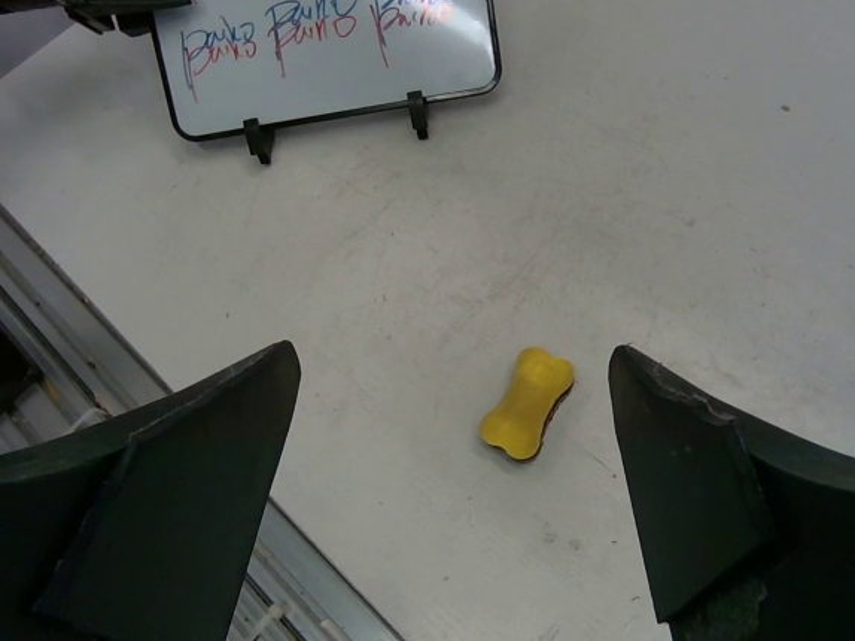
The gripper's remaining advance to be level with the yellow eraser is 8.9 cm.
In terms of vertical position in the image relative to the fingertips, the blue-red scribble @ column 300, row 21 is further up.
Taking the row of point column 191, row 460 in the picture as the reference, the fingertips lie above it.
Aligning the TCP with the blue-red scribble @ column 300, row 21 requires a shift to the left.
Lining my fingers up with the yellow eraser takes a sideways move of 3.0 cm to the right.
